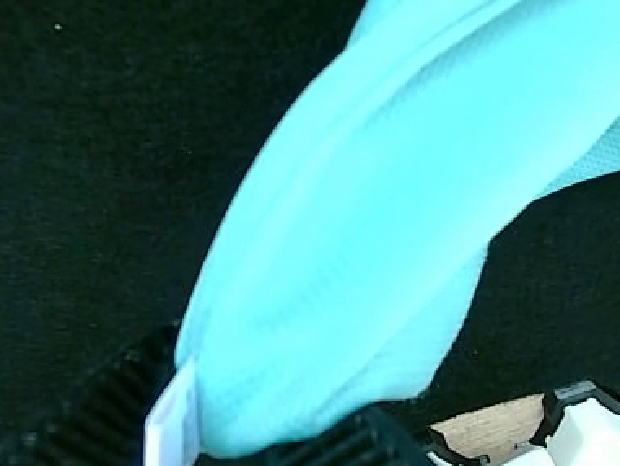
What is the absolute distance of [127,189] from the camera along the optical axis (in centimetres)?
17.5

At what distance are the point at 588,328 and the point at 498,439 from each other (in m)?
0.05

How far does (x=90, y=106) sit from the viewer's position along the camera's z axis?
6.41 inches

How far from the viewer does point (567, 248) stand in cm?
20.0

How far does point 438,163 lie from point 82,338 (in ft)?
0.40

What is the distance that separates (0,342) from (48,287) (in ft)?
0.07

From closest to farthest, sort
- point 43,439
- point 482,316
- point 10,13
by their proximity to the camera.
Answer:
point 43,439, point 10,13, point 482,316

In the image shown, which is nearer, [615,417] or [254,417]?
[254,417]

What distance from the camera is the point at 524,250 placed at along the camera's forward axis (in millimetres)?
199

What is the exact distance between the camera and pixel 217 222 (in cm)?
18.3

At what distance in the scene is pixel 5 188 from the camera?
0.17 m

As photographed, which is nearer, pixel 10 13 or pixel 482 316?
pixel 10 13

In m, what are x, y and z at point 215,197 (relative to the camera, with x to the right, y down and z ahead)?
(-0.023, -0.009, 0.179)

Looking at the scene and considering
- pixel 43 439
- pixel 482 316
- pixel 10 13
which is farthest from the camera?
pixel 482 316

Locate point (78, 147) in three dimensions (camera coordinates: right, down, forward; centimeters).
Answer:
(-5.3, -2.0, 16.8)

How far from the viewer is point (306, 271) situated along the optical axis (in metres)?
0.11

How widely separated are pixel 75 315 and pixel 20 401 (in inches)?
1.38

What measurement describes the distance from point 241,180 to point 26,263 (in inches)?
2.28

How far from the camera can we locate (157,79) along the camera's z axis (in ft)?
0.53

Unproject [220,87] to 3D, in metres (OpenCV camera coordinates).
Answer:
(-0.020, -0.033, 0.164)

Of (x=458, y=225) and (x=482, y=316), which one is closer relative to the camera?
(x=458, y=225)

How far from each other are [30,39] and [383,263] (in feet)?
0.31

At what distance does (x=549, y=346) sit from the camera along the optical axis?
21.9 centimetres
